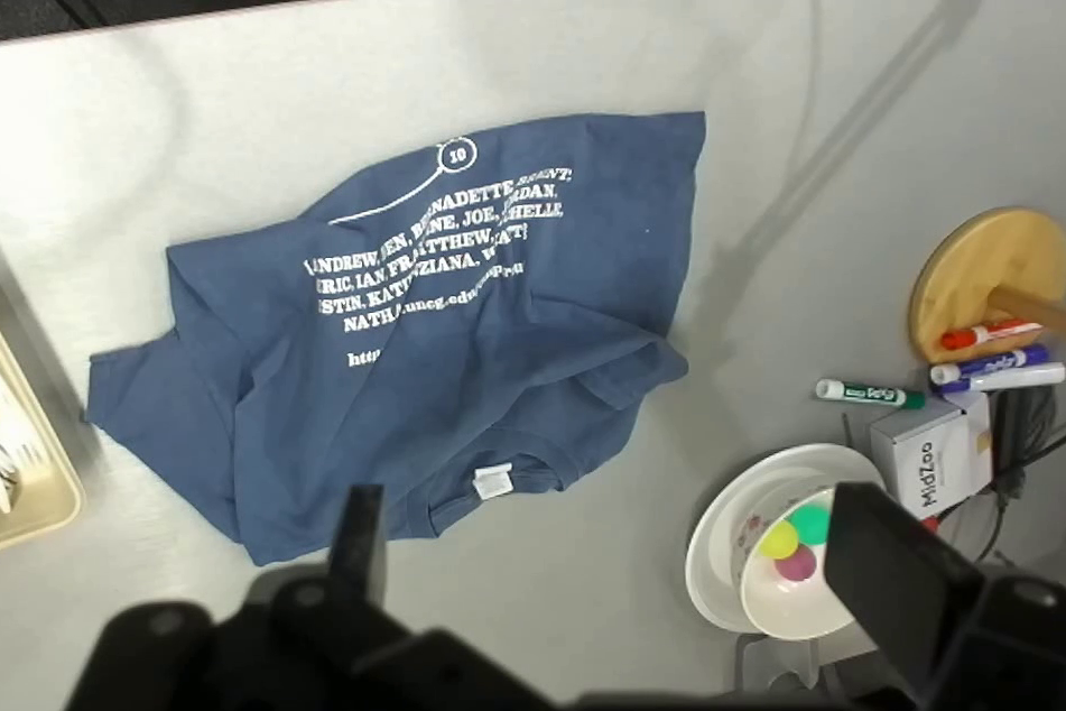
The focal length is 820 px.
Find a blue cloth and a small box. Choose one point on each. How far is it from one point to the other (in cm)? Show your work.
Blue cloth: pixel (413, 343), depth ≈ 66.2 cm
Small box: pixel (930, 441), depth ≈ 81.6 cm
Difference across the image ≈ 51.5 cm
Depth difference = 81.6 - 66.2 = 15.4 cm
Distance = sqrt(difference across the image^2 + depth difference^2) = sqrt(51.5^2 + 15.4^2) = 53.8 cm
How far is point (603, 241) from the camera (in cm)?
68.0
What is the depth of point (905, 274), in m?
0.768
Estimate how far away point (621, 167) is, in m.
0.655
